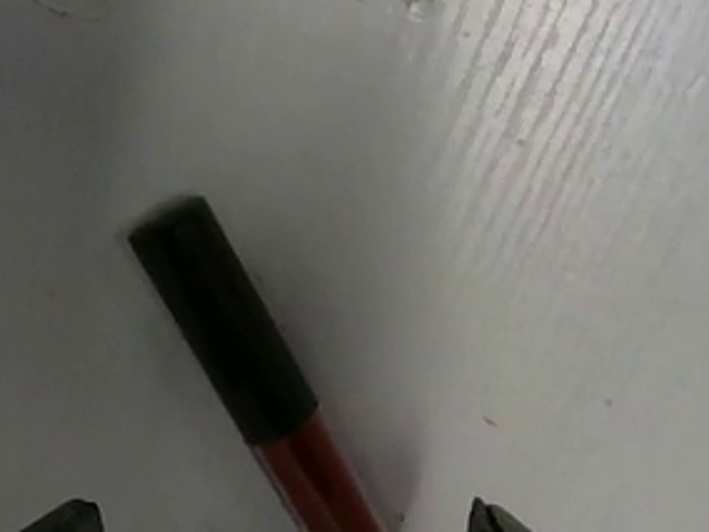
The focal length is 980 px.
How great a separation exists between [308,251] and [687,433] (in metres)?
0.076

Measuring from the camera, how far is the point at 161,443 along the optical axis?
168mm

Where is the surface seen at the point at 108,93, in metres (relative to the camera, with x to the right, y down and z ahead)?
(-0.037, -0.025, 0.149)

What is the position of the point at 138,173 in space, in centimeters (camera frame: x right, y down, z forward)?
(-3.3, -1.4, 15.3)

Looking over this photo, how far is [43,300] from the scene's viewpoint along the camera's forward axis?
0.522 ft

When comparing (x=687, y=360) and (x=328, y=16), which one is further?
(x=687, y=360)

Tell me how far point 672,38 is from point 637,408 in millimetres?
61

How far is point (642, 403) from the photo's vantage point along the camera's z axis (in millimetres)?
171

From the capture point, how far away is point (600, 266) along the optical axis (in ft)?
0.533

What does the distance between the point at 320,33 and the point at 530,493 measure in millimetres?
88

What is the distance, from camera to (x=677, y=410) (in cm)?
17.2

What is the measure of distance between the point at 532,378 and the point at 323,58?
0.064m

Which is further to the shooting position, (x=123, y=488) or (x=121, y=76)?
(x=123, y=488)

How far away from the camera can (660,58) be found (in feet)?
0.500

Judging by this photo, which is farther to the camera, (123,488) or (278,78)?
(123,488)

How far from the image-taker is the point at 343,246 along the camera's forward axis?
15.9cm

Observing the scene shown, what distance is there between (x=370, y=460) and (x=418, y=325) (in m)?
0.027

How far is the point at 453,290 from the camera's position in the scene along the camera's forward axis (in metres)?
0.162

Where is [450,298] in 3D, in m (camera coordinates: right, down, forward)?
(0.016, 0.006, 0.163)

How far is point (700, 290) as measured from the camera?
16.5 cm

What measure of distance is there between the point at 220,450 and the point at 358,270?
0.134 ft
